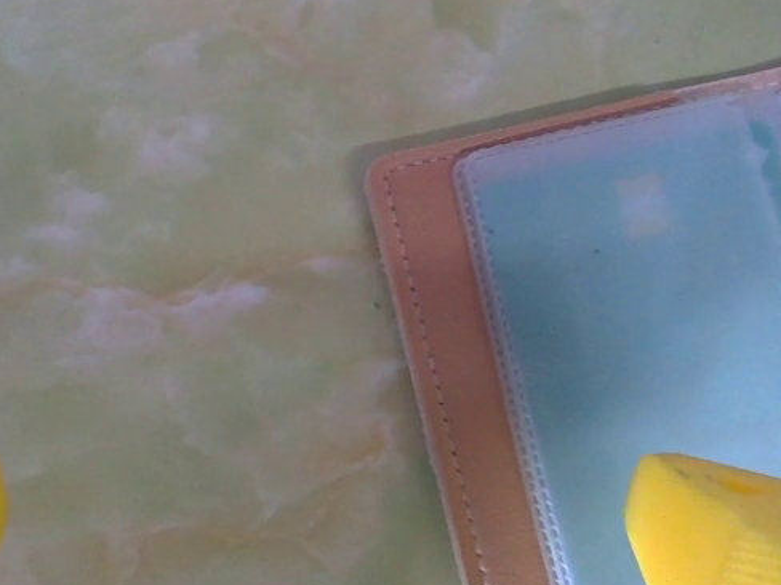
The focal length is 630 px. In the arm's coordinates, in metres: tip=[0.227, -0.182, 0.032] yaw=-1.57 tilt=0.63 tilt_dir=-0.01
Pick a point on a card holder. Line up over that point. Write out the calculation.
Card holder: pixel (600, 269)
Going straight down, the gripper lands at: (313, 424)
Offset right in the image ≈ 0.051 m
Offset up in the image ≈ 0.029 m
Image right, in the arm's axes = (cos(yaw), sin(yaw)) = (cos(-1.57), sin(-1.57)) = (0.001, -1.000)
Image up, in the arm's axes = (-sin(yaw), cos(yaw)) = (1.000, 0.001)
Move = offset right × image right + offset up × image up = 0.051 × (0.001, -1.000) + 0.029 × (1.000, 0.001) = (0.029, -0.051) m
New position = tip + move = (0.227, -0.182) + (0.029, -0.051) = (0.256, -0.233) m
Length of the move = √(0.029² + (-0.051)²) = 0.059 m
Lined up before moving (within 0.02 m)? 0.059 ≥ 0.02, so no
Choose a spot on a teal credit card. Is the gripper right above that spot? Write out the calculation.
Teal credit card: pixel (647, 242)
Going straight down, the gripper lands at: (313, 424)
Offset right in the image ≈ 0.060 m
Offset up in the image ≈ 0.034 m
Image right, in the arm's axes = (cos(yaw), sin(yaw)) = (cos(-1.57), sin(-1.57)) = (0.001, -1.000)
Image up, in the arm's axes = (-sin(yaw), cos(yaw)) = (1.000, 0.001)
Move = offset right × image right + offset up × image up = 0.060 × (0.001, -1.000) + 0.034 × (1.000, 0.001) = (0.034, -0.060) m
New position = tip + move = (0.227, -0.182) + (0.034, -0.060) = (0.261, -0.242) m
Length of the move = √(0.034² + (-0.060)²) = 0.069 m
Lined up (within 0.02 m)? 0.069 ≥ 0.02, so no
